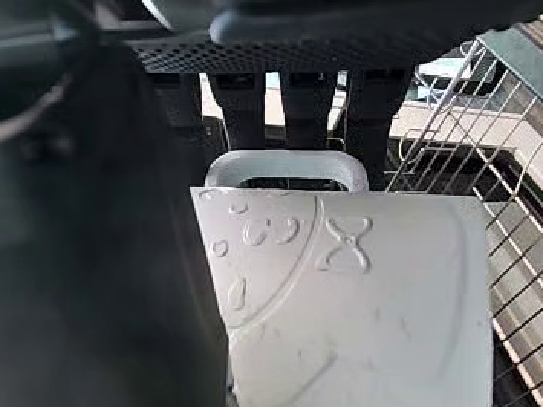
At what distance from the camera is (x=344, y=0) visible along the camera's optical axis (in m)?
0.055

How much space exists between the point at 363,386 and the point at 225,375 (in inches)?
1.42

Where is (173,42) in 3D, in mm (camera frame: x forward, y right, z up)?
(90, -19, 31)

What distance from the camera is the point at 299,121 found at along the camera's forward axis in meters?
0.150

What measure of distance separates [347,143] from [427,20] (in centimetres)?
9.3

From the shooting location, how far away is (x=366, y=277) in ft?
0.339

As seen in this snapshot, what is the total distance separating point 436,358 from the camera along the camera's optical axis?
9.4 cm

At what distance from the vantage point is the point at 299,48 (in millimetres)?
83

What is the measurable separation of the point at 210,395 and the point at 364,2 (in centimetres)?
5.6

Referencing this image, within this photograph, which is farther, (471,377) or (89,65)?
(471,377)

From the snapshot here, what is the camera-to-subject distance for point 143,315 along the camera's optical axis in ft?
0.181

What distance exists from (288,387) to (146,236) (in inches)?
2.21

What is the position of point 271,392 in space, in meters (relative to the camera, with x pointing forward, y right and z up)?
(0.096, 0.000, -0.039)

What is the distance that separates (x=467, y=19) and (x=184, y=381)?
0.060 meters

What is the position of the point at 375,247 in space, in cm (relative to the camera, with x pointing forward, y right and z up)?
(10.7, 2.4, -1.0)

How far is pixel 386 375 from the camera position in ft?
0.309

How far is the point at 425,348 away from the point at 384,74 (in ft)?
0.221

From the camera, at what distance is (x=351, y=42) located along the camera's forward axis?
0.255 feet

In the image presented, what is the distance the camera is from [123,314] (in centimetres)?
5.3

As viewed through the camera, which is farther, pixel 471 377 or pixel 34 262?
pixel 471 377

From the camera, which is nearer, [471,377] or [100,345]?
[100,345]
